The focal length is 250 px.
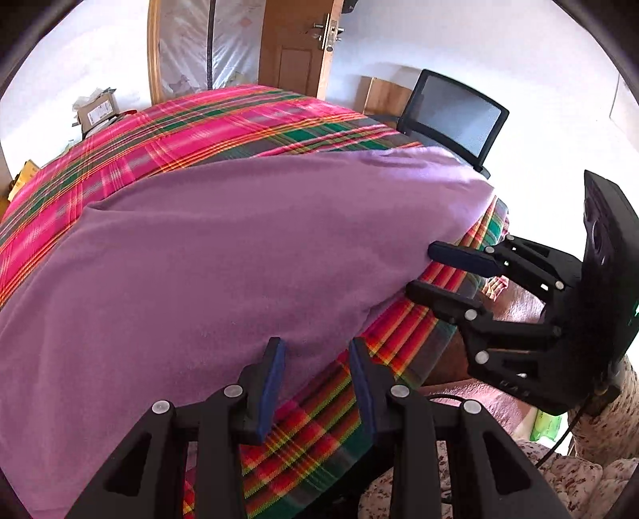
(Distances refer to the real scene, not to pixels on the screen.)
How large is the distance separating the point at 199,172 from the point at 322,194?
11.1 cm

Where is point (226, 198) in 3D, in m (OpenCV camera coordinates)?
(-0.072, -0.064, 0.177)

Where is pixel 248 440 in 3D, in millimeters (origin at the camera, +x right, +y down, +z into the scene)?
(-22, 51, 63)

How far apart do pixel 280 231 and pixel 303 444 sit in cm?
13.4

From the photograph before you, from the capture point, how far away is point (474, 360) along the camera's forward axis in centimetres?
10.2

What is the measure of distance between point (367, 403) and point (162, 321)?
114mm

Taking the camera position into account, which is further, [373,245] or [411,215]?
[411,215]

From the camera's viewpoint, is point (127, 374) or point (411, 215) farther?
point (411, 215)

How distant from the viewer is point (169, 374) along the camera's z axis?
4.06 inches

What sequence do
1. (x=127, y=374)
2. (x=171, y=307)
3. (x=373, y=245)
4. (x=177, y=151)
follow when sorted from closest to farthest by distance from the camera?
1. (x=127, y=374)
2. (x=171, y=307)
3. (x=373, y=245)
4. (x=177, y=151)

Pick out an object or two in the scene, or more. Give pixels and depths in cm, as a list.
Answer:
- plaid-covered bed (168, 132): 28.5 cm

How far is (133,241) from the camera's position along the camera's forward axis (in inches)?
5.45

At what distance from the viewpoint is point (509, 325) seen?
10.3cm

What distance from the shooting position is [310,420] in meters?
0.111

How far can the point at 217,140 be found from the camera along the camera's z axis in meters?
0.268

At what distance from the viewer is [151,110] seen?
14.77 inches

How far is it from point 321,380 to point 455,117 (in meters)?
1.164

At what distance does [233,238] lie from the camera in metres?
0.157
